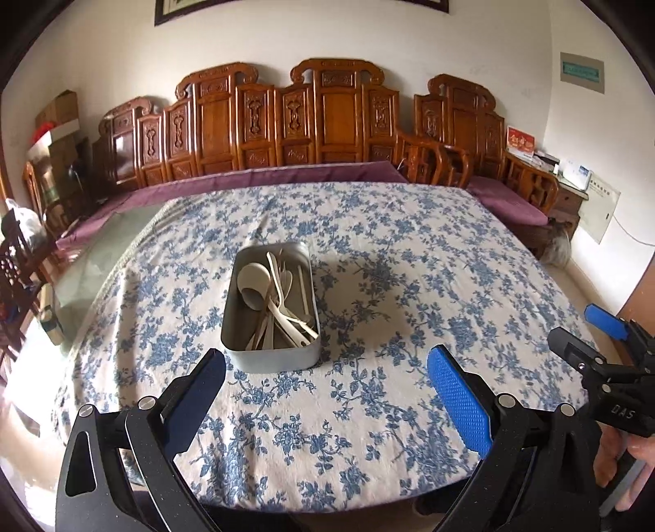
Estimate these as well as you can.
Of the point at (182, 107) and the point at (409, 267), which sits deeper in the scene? point at (182, 107)
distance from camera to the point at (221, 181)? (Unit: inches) 45.5
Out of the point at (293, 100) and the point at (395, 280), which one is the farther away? point at (293, 100)
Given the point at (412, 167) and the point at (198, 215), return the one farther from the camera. point at (412, 167)
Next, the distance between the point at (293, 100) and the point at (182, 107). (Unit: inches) 27.0
